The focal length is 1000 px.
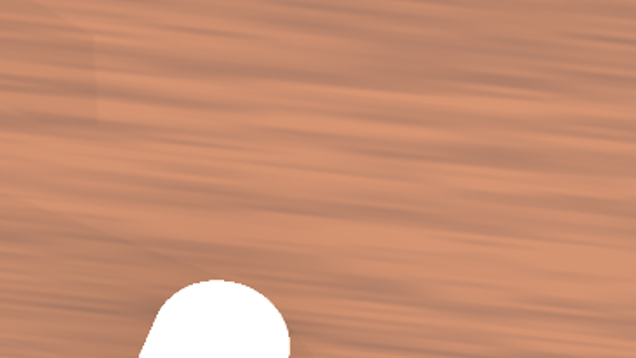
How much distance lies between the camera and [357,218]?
227 millimetres

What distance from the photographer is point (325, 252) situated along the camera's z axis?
23.0 centimetres

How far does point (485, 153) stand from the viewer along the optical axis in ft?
0.725

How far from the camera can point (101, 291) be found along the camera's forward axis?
23.5 centimetres

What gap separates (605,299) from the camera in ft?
0.757

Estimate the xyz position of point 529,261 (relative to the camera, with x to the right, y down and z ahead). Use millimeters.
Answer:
(49, 19, 228)

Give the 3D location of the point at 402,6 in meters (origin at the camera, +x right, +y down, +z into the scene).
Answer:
(0.018, -0.036, 0.212)

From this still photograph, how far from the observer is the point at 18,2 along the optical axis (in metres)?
0.215

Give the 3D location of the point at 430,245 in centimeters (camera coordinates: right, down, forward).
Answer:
(2.6, 1.5, 22.8)

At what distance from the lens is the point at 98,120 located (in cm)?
22.2

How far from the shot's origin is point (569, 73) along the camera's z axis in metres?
0.214

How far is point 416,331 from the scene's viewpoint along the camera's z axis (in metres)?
0.235
